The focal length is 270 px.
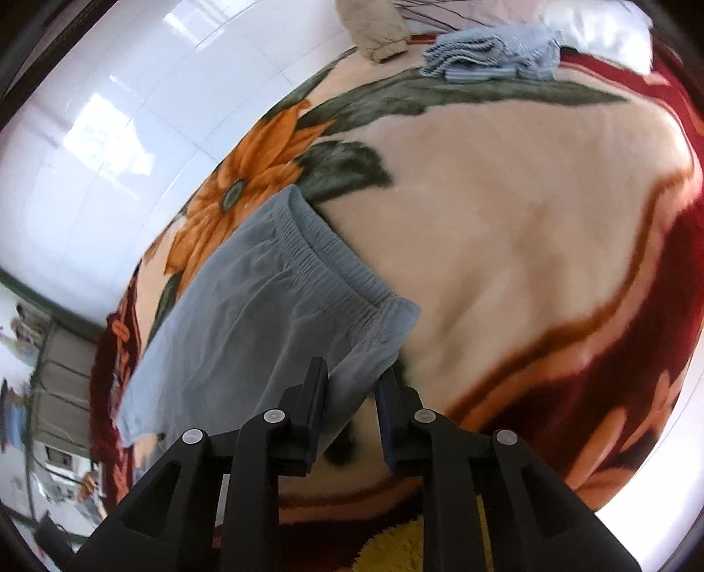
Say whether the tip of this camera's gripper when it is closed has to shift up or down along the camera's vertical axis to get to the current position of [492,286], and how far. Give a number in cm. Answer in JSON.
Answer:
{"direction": "up", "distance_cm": 4.2}

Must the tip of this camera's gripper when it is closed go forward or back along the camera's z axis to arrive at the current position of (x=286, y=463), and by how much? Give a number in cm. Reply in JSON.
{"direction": "back", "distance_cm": 6.3}

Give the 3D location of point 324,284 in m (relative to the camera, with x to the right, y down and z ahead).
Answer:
(-0.020, -0.008, 0.188)

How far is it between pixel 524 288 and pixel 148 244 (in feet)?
3.287

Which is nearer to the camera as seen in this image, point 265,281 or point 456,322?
point 456,322

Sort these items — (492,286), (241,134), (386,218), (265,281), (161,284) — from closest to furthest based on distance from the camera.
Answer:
(492,286) < (386,218) < (265,281) < (161,284) < (241,134)

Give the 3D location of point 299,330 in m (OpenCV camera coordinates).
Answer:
(-0.036, 0.024, 0.184)

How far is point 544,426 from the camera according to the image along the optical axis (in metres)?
0.107

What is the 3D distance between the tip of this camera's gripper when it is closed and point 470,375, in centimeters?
6.7

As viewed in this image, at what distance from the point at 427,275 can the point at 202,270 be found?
1.006 ft

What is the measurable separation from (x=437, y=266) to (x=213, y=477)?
16.1cm

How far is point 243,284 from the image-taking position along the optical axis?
0.248m

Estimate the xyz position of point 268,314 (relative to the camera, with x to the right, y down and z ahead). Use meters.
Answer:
(-0.067, 0.015, 0.208)

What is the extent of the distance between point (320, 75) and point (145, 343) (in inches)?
28.76

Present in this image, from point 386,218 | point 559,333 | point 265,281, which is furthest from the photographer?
point 265,281

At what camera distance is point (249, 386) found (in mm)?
202

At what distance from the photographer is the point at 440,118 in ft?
0.688

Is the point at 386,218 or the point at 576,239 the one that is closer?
the point at 576,239

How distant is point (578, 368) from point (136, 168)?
3.209ft

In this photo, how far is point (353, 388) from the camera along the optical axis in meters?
0.108

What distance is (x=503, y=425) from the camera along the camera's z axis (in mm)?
120

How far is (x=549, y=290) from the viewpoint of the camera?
0.128 metres

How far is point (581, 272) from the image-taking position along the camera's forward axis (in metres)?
0.119

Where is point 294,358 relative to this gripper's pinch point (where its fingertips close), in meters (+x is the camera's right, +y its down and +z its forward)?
(-0.041, 0.006, 0.049)

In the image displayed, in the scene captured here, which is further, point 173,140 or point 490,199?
point 173,140

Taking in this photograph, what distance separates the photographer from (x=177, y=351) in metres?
0.301

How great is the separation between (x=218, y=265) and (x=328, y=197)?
169 mm
